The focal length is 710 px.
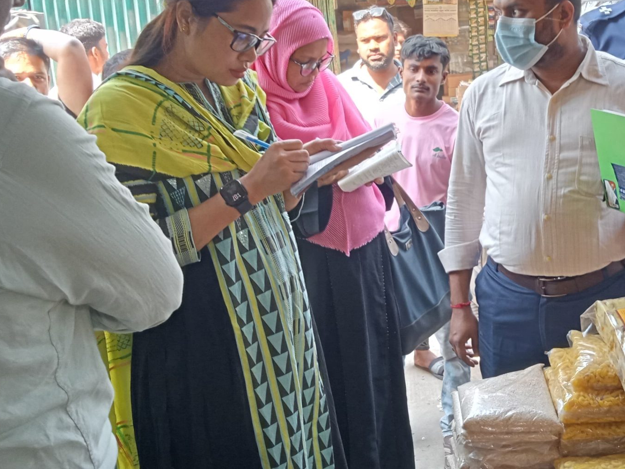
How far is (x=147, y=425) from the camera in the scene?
195 centimetres

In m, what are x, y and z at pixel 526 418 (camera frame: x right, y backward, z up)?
(0.42, -1.41, -0.36)

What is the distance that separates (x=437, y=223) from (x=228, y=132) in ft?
5.72

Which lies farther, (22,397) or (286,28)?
(286,28)

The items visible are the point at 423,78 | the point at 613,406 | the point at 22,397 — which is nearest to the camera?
the point at 22,397

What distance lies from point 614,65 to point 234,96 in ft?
3.76

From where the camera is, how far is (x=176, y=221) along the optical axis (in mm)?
1797

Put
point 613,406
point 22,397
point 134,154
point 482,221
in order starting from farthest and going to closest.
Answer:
point 482,221 > point 134,154 > point 613,406 > point 22,397

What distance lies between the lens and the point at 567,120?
2.01m

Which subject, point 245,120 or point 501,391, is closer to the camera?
point 501,391

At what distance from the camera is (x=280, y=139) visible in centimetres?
251

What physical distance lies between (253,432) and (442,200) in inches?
76.6

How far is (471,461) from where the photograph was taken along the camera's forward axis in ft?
4.72

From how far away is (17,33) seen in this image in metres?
3.58

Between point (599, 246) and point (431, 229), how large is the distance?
46.1 inches

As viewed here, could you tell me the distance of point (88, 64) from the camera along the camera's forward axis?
373cm

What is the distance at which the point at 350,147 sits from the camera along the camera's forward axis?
2.09 m

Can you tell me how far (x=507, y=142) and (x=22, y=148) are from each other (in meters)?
1.48

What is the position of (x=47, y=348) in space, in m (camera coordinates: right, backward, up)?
(-0.39, -1.17, -0.16)

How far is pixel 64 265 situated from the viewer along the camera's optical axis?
112 centimetres

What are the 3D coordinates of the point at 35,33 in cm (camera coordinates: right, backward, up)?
(-135, -367, 100)

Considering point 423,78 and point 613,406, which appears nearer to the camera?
point 613,406

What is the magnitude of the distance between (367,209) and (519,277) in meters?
0.65
